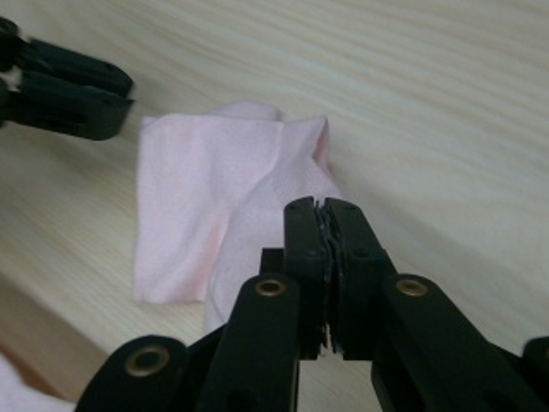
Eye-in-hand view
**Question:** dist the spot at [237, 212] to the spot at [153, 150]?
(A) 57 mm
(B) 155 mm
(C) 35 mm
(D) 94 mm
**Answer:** A

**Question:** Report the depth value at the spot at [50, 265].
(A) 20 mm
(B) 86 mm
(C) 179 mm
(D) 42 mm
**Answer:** C

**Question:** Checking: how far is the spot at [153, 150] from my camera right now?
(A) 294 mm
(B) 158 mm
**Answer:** B

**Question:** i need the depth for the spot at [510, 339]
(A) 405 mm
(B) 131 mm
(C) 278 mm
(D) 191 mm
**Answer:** B

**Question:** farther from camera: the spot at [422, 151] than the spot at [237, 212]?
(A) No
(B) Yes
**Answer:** B

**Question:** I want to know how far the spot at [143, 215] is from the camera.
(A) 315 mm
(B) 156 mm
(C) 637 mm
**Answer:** B

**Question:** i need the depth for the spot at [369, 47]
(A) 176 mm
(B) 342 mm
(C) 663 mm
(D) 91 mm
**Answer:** A

